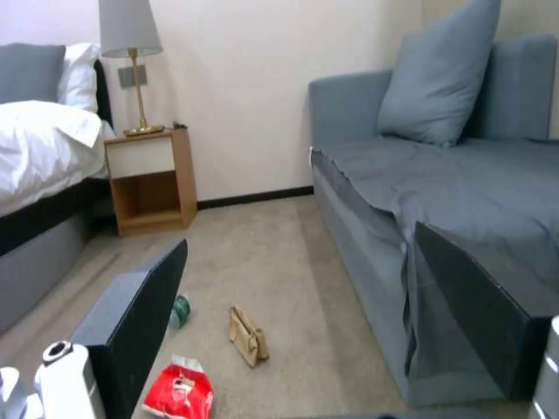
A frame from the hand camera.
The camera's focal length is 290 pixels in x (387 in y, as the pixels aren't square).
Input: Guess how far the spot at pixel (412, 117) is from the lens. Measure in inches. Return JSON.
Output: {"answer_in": 50.4}
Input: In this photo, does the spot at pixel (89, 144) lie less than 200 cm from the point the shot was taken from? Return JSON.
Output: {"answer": true}
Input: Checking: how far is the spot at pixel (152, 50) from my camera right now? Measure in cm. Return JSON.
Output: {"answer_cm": 159.9}
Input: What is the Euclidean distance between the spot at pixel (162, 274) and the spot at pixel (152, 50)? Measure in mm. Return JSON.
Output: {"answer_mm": 1778}
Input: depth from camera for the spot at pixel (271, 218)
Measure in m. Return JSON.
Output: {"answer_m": 1.707}
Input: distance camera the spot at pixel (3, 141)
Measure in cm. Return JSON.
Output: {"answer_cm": 102.9}
